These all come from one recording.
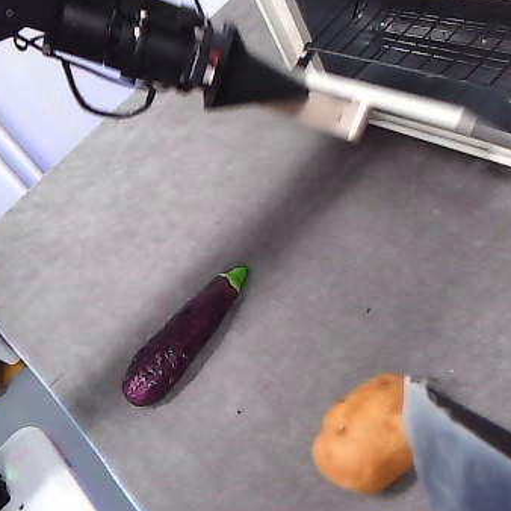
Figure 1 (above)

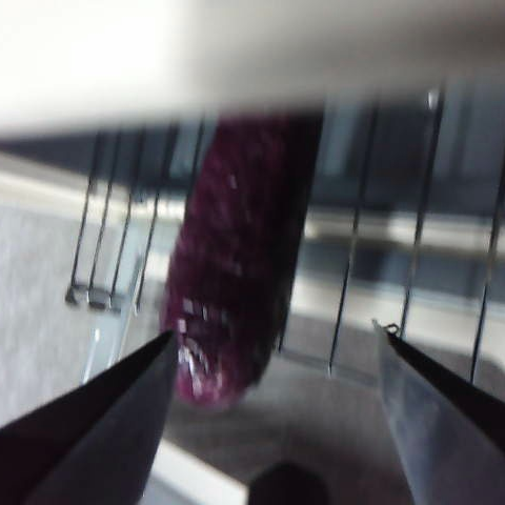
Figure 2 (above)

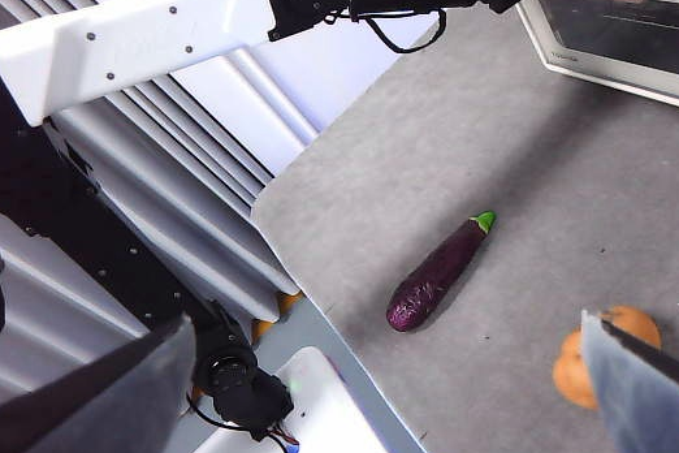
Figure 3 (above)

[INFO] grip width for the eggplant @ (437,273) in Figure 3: 41 mm
